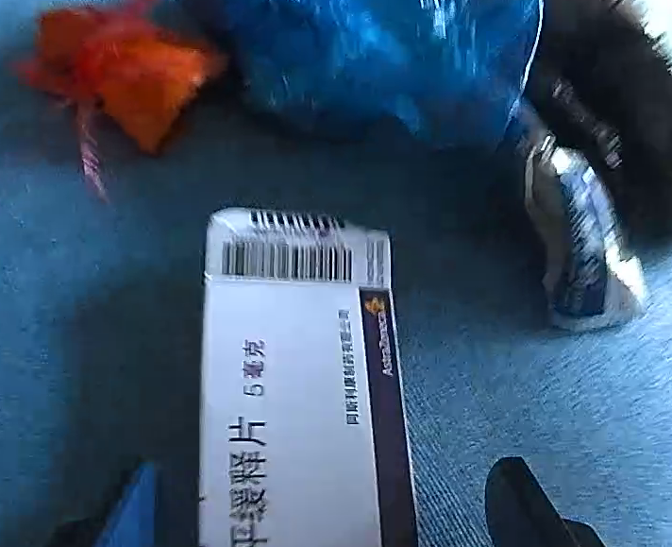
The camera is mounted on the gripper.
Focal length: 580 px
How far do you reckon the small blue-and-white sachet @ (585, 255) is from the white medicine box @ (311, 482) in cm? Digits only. 9.2
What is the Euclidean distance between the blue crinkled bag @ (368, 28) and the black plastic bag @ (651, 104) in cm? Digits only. 9.7
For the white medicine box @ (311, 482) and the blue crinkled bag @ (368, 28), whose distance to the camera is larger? blue crinkled bag
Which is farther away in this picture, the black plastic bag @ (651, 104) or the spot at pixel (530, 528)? black plastic bag @ (651, 104)
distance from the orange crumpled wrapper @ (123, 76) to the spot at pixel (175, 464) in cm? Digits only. 11.0
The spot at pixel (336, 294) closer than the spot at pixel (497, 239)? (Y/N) Y
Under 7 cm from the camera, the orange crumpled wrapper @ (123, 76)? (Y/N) N
